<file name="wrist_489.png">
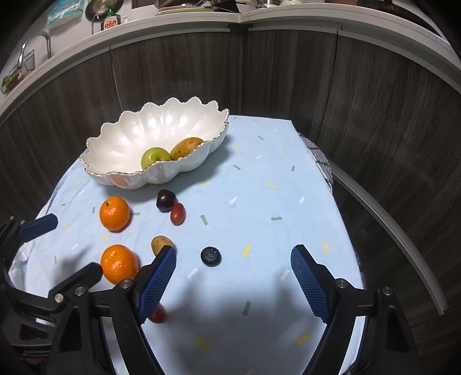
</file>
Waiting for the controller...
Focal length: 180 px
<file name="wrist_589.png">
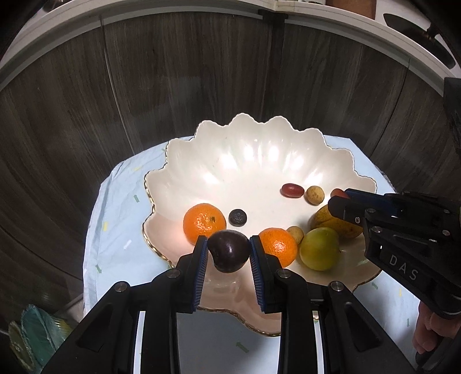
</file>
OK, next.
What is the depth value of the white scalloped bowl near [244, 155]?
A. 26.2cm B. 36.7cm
A. 26.2cm
